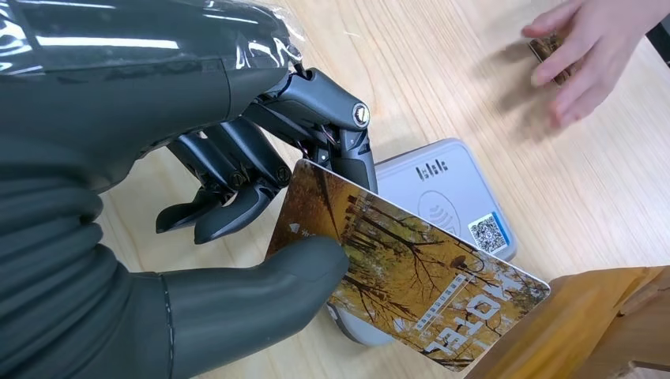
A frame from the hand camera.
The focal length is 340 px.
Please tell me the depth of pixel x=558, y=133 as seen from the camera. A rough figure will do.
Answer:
11 in.
